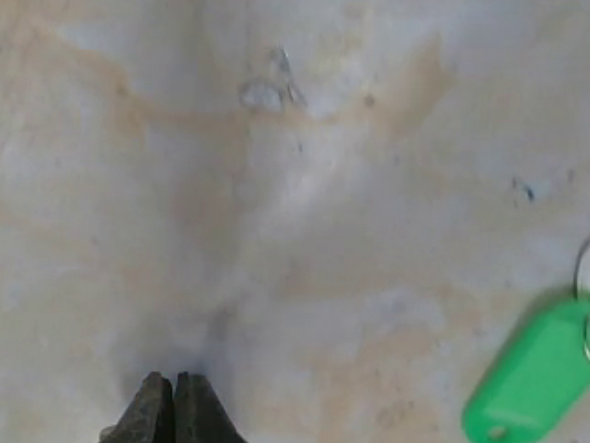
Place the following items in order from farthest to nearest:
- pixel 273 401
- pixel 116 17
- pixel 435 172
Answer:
pixel 273 401
pixel 435 172
pixel 116 17

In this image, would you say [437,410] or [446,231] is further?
[437,410]

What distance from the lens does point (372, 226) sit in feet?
0.507

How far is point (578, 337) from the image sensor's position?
0.552 ft

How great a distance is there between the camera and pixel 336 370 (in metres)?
0.171

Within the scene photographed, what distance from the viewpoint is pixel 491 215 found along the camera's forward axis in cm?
15.7

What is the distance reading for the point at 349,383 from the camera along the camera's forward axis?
0.173m

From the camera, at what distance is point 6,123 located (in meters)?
0.134

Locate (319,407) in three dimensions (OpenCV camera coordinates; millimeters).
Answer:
(6, 46, 175)

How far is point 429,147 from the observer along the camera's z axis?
0.148 metres

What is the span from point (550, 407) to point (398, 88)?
89 millimetres

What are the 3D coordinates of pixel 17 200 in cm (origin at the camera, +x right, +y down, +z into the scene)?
(-5.6, -0.4, 14.1)

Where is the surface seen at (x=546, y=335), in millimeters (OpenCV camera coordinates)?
(56, 26, 167)

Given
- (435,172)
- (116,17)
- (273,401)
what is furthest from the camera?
(273,401)

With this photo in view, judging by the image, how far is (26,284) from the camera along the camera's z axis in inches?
5.90

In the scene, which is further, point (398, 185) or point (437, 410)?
point (437, 410)

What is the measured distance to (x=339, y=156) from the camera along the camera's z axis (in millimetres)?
147

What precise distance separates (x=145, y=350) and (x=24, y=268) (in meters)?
0.034

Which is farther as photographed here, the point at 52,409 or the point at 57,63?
the point at 52,409

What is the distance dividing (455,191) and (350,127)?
27mm

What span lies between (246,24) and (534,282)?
8.5cm

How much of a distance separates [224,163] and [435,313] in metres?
0.060

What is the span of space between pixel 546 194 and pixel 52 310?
108 mm
